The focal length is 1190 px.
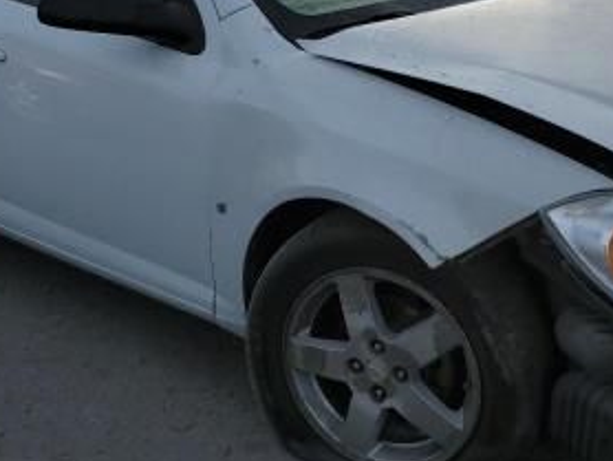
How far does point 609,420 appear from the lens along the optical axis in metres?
2.57

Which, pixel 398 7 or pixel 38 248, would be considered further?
pixel 38 248

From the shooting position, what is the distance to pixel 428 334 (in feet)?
9.15

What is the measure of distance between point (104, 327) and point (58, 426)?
0.65 metres

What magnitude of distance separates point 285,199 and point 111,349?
3.80 feet

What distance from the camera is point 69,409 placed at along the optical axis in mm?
3486

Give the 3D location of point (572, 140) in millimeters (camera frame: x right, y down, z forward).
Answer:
(576, -196, 2555)

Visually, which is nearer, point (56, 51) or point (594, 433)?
point (594, 433)

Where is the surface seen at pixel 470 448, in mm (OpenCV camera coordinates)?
(384, 508, 2804)

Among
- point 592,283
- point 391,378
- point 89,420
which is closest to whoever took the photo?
point 592,283

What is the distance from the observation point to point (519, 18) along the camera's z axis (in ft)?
10.2

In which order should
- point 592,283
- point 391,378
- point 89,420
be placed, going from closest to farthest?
1. point 592,283
2. point 391,378
3. point 89,420

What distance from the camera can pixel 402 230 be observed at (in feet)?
8.72

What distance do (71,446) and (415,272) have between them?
1155 mm

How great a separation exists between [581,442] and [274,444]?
92 cm

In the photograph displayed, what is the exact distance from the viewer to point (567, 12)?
10.6ft

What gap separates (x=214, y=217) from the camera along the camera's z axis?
10.4 feet

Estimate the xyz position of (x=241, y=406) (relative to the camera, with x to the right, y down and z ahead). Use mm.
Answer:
(-184, 500, 3443)

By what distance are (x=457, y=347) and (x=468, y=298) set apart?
171 millimetres

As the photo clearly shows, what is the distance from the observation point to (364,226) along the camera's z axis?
280 centimetres

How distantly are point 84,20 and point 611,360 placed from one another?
156cm

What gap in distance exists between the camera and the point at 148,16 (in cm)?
306

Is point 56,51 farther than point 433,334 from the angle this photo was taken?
Yes
